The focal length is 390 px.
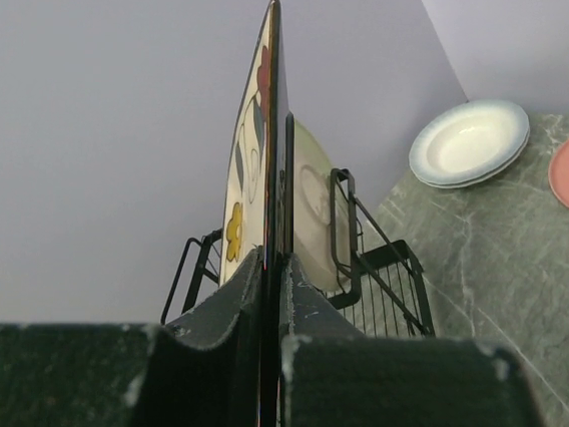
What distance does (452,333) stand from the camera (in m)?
0.55

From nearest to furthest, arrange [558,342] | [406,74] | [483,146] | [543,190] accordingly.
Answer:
[558,342] < [543,190] < [483,146] < [406,74]

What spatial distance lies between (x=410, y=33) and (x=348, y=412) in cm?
82.9

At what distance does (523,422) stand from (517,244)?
63.2 cm

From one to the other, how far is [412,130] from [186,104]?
1.531 ft

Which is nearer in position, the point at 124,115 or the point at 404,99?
the point at 124,115

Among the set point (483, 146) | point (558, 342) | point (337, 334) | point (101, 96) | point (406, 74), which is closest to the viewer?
point (337, 334)

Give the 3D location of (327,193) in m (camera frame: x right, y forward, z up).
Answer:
(0.050, 0.460, 0.023)

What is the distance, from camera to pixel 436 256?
0.65 m

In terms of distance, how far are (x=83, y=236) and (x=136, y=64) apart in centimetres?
25.6

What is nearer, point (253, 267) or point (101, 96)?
point (253, 267)

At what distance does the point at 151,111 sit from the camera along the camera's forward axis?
570 millimetres

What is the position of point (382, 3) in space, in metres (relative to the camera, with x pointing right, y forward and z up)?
(0.176, 0.696, 0.377)

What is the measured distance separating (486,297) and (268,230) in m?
0.52

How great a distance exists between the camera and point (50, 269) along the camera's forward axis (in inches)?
22.20

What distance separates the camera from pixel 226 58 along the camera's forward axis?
1.965ft

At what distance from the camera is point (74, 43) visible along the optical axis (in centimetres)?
50.6

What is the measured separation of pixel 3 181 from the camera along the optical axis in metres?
0.51

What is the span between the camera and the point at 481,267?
0.58 m

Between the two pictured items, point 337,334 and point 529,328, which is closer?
point 337,334

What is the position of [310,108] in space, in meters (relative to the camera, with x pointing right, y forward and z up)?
(0.045, 0.688, 0.184)

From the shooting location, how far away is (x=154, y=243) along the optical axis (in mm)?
623

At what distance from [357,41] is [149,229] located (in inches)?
18.92
